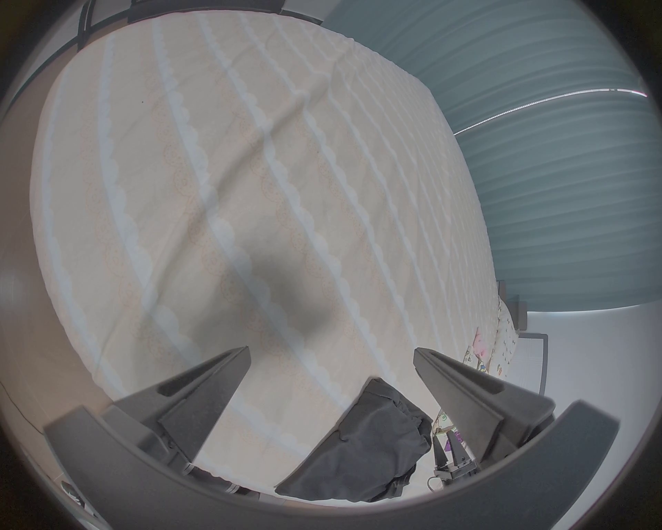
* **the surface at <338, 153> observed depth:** 0.209m
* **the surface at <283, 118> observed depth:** 0.164m
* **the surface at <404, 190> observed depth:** 0.290m
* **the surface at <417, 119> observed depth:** 0.408m
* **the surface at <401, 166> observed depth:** 0.297m
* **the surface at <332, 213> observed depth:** 0.196m
